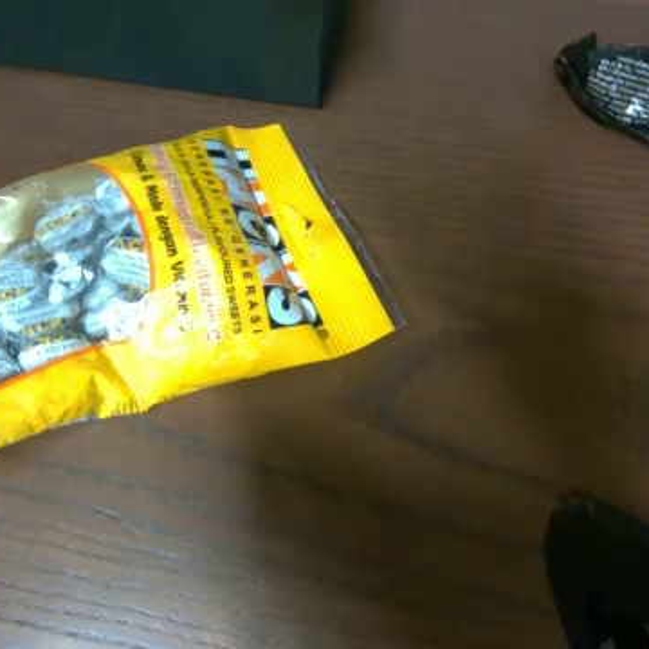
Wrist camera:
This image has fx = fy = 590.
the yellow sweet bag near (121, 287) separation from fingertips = 11.4 centimetres.
